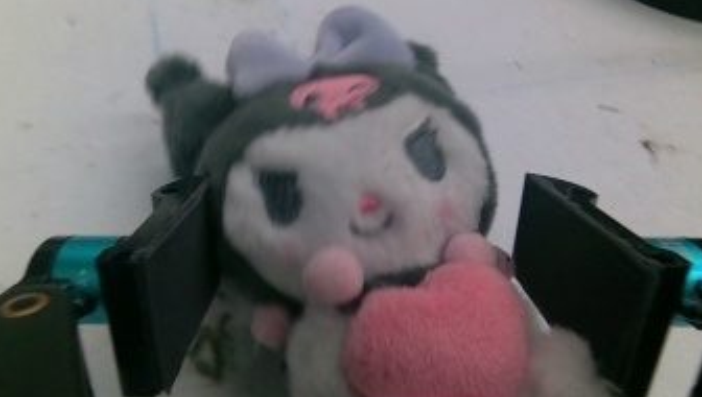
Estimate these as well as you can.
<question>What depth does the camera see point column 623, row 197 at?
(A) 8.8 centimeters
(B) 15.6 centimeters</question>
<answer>(B)</answer>
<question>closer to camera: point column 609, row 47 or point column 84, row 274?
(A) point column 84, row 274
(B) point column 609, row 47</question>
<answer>(A)</answer>
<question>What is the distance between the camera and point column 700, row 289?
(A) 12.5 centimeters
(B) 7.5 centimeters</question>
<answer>(B)</answer>
